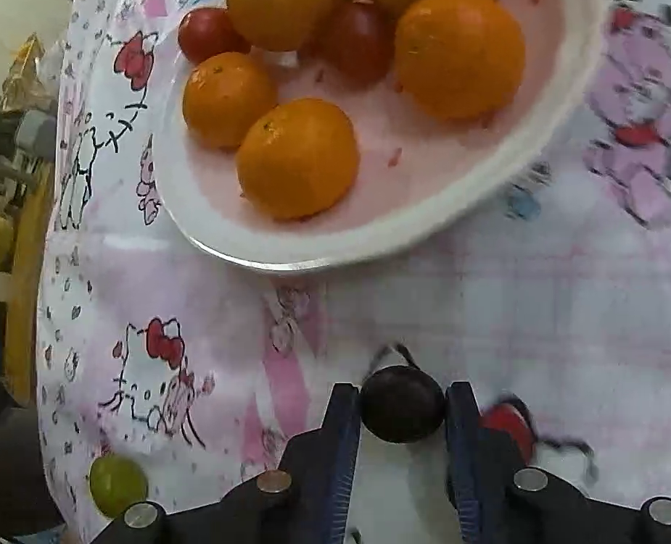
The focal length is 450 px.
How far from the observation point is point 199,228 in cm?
16.4

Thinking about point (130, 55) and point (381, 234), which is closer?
point (381, 234)

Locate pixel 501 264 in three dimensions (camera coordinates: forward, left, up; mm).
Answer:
(125, -49, 3)

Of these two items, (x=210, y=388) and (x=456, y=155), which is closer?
(x=456, y=155)

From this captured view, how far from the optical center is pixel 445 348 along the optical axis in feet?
0.436

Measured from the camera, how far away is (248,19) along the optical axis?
0.165m

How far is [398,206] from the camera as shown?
14.1 cm

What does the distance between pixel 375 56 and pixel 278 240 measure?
0.260 feet

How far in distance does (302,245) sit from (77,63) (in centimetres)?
37.5

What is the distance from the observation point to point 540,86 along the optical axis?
0.119m

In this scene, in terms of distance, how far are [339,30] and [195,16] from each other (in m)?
0.078

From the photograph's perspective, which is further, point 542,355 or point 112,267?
point 112,267

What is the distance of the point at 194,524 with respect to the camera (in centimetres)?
7.3

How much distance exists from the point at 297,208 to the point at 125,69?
195 mm

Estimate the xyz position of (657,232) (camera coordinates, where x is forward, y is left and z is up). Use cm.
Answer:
(10.0, -8.8, 1.2)

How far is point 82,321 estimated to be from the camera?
23.0cm

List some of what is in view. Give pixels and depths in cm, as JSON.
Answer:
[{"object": "dark grape", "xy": [402, 405], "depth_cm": 11.6}, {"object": "white plate", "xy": [432, 172], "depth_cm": 14.3}]

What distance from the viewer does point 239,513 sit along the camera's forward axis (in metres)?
0.071
